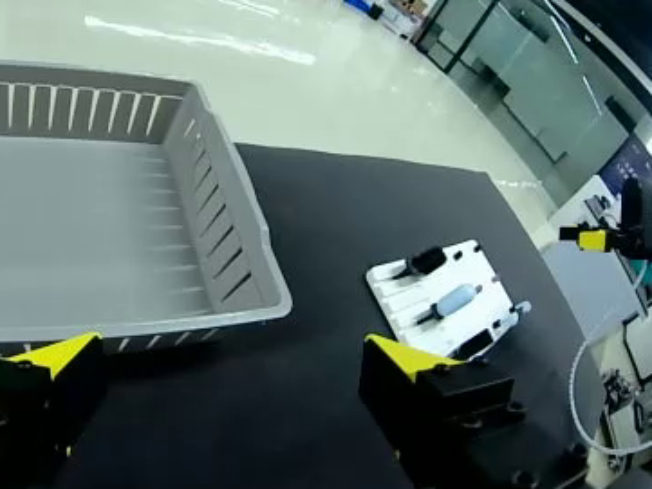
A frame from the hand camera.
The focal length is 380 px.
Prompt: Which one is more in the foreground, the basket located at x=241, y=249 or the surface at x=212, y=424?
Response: The surface at x=212, y=424 is the nearer one.

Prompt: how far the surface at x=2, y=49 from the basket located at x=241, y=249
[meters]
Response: Somewhere around 2.012 meters.

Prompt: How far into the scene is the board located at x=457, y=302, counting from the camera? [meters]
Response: It's roughly 0.427 meters from the lens.

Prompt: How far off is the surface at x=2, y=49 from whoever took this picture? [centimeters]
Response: It's 118.9 centimeters away.

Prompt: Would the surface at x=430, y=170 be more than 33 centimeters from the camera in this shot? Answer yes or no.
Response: yes

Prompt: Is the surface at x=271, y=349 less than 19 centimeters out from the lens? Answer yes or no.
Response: no

